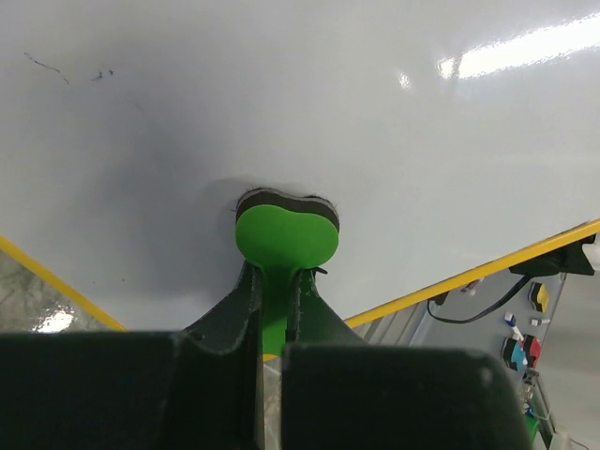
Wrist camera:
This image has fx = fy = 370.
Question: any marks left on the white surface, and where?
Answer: Yes, there are a few small dark pen-like scribbles near the upper left.

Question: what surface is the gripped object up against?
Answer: It's against a glossy white board with a yellow edge.

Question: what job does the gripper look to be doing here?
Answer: Wiping a whiteboard with an eraser

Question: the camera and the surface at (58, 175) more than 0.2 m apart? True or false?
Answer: False.

